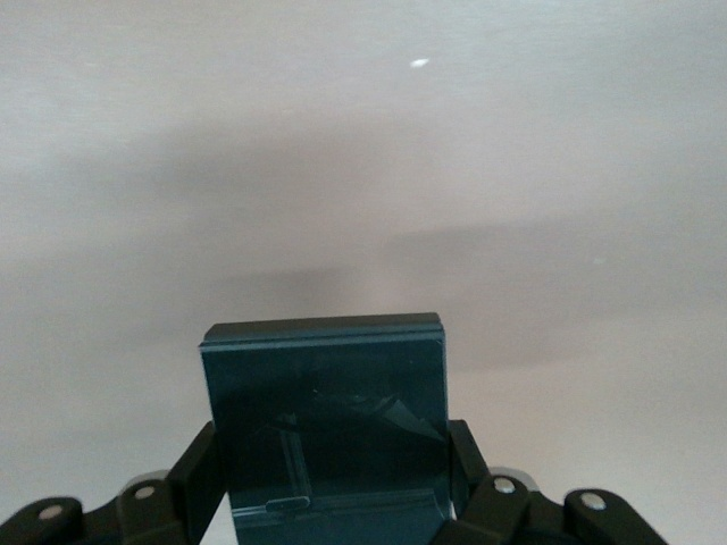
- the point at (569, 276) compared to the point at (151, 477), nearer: point at (151, 477)
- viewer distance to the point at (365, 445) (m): 0.13
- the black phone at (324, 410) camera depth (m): 0.13
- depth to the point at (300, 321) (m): 0.13
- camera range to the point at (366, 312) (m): 0.24
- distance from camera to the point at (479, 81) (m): 0.19
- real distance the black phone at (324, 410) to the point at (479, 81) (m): 0.16
